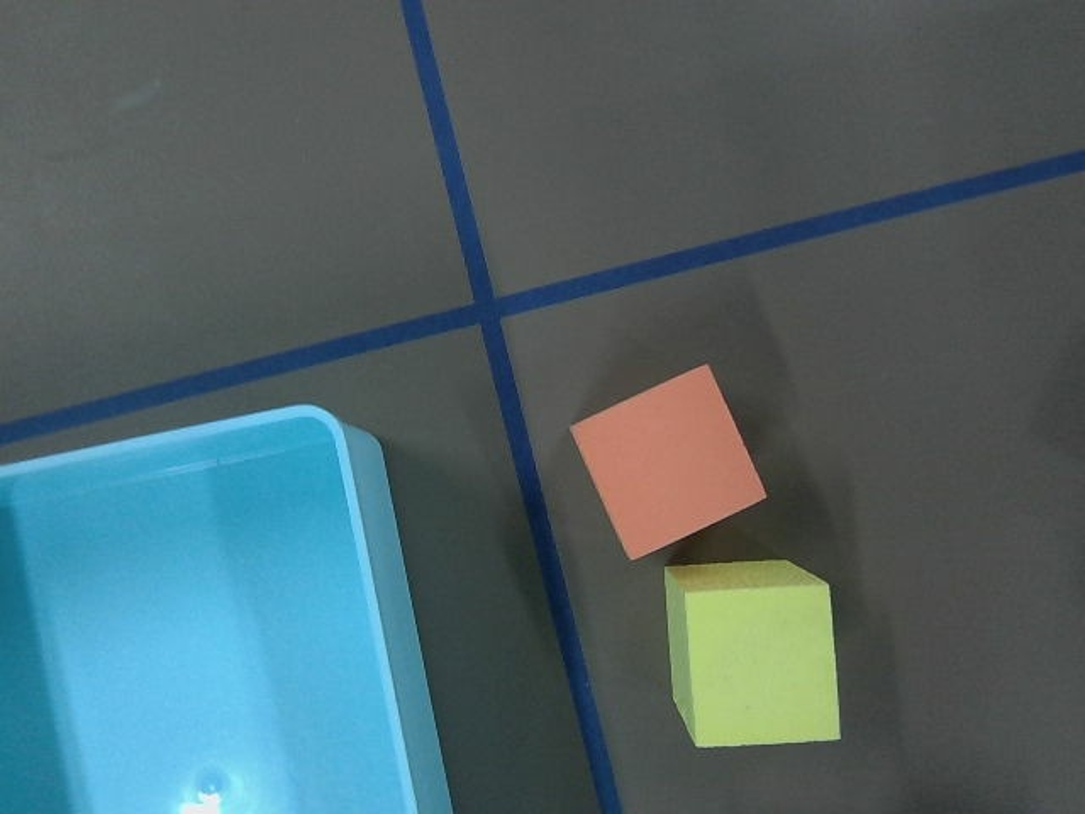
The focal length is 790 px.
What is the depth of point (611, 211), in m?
0.39
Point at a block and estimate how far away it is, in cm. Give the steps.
Position in the image: (665, 453)
Edges: (600, 493), (737, 431)
Apparent size = sqrt((737 - 600)^2 + (493 - 431)^2) = 150 px
True size ≈ 6.3 cm
Depth = focal length * true size / apparent size = 790 * 6.3 / 150 = 33.2 cm
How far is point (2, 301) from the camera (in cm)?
39.0
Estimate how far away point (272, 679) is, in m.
0.39
